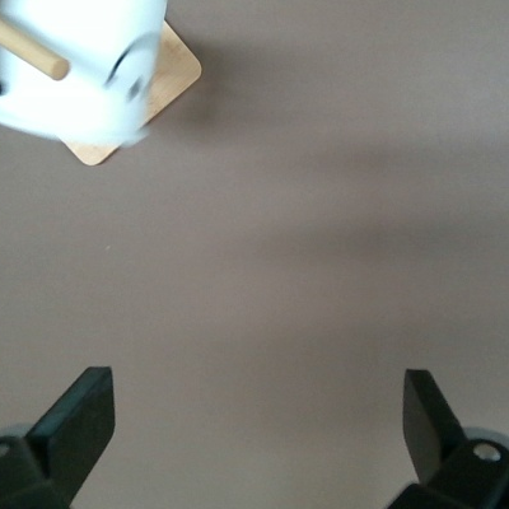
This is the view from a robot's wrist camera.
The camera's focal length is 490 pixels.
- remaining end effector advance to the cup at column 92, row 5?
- Estimated 7.3 cm.
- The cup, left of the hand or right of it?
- That's left.
